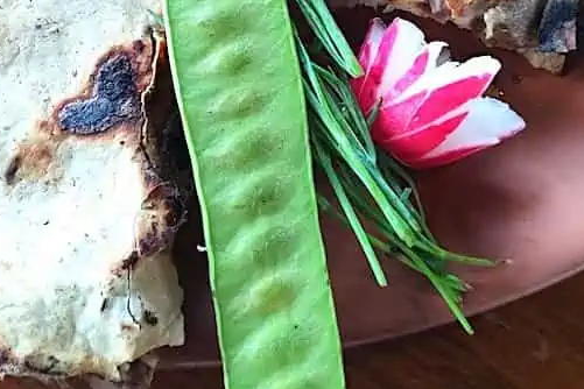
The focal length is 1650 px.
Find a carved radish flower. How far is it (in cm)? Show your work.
Position in the image: (428, 98)
Edges: (359, 50), (498, 145)
Apparent span = sqrt((498 - 359)**2 + (145 - 50)**2) = 168 px
Real span ~ 3.7 cm
Distance = focal length * real span / apparent span = 1650 * 3.7 / 168 = 36.3 cm
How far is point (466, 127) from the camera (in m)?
0.37
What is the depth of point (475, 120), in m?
0.37
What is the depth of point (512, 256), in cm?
37.4
